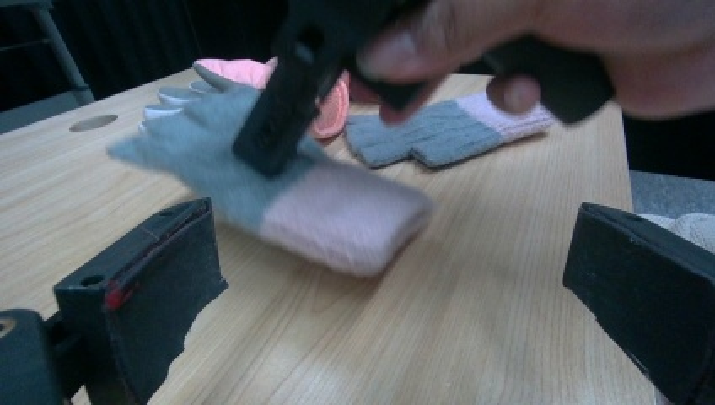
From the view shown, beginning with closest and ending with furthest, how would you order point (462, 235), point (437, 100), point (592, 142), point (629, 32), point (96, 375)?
point (96, 375)
point (629, 32)
point (462, 235)
point (592, 142)
point (437, 100)

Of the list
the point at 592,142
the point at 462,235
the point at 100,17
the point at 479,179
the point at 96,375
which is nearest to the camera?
the point at 96,375

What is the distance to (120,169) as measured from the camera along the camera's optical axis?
1.016ft

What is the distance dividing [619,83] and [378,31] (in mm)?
84

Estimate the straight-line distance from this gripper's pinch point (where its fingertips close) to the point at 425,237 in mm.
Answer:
93

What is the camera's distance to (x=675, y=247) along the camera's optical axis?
67 millimetres

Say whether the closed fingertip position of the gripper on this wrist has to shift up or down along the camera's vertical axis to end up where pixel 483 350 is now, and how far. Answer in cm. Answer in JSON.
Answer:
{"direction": "down", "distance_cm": 5.0}

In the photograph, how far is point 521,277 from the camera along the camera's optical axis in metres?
0.17

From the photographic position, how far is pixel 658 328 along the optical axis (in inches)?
2.60

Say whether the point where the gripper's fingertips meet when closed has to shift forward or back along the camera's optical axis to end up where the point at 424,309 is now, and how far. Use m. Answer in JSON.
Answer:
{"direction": "forward", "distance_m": 0.048}

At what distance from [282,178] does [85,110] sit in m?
0.45

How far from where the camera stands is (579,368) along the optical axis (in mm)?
133

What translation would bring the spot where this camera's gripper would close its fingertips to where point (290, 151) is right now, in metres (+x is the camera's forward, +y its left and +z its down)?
(0.046, 0.039, -0.030)

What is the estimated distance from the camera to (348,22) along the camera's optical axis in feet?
0.36

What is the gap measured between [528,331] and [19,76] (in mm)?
1783

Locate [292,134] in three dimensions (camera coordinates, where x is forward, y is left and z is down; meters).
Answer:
(0.150, 0.027, -0.028)

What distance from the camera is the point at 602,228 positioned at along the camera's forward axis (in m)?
0.08

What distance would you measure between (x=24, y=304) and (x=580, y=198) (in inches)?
12.25

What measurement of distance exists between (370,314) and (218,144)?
11.1 centimetres

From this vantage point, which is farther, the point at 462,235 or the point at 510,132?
the point at 510,132

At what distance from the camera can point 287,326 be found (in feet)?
0.53

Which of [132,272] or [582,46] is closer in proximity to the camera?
[132,272]

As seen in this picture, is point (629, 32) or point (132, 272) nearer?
point (132, 272)

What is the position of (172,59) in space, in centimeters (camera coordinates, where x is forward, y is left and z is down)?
(141.8, 72.0, -55.7)

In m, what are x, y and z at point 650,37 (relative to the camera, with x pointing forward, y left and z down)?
(0.103, -0.083, -0.047)

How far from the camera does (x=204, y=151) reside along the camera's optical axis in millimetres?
180
